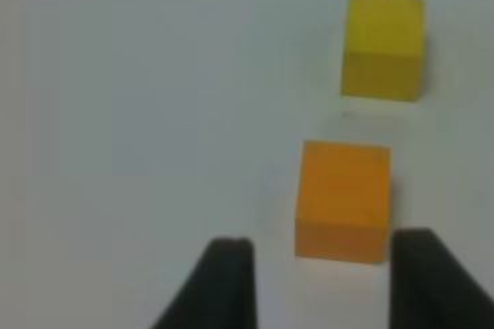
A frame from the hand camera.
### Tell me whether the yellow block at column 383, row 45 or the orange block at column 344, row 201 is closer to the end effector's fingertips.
The orange block.

